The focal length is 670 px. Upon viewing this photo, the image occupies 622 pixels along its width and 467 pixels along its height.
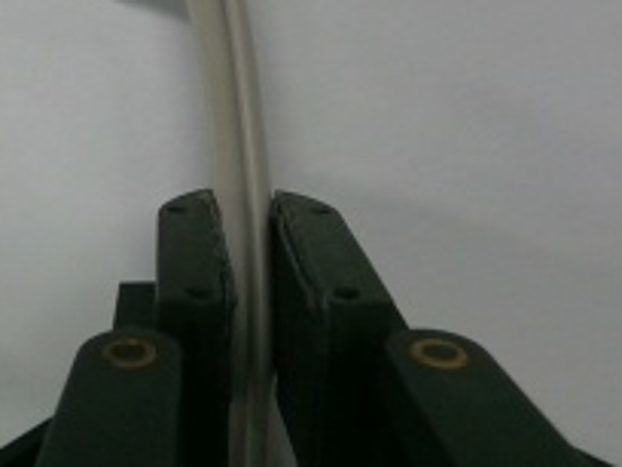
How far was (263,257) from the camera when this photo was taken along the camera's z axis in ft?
0.30

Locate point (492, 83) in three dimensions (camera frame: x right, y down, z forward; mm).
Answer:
(31, -26, 122)

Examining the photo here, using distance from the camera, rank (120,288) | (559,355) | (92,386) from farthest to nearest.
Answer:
(559,355)
(120,288)
(92,386)

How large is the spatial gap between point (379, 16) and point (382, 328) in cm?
6.9

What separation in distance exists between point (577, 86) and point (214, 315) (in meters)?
0.08

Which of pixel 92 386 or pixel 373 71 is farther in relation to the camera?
pixel 373 71

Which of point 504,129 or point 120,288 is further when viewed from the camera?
point 504,129

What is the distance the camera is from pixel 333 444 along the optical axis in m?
0.08

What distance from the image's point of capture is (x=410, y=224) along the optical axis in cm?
11.6

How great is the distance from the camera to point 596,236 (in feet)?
0.39

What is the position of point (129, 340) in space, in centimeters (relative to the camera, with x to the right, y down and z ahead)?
(-1.9, 1.1, 6.8)

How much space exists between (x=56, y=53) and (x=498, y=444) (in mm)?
84

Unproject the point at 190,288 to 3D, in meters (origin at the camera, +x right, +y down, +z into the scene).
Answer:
(-0.014, 0.006, 0.074)

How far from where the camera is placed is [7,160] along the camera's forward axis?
0.345 feet

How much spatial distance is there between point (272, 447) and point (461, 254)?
4.6 centimetres

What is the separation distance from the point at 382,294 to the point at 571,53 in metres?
0.07

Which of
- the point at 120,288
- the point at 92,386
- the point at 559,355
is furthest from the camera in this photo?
the point at 559,355

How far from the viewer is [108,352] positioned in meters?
0.07

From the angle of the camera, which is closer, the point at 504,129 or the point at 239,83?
the point at 239,83

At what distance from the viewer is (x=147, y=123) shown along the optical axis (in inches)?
3.80

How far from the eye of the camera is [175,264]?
78mm

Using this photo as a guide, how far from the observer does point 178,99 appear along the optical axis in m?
0.10
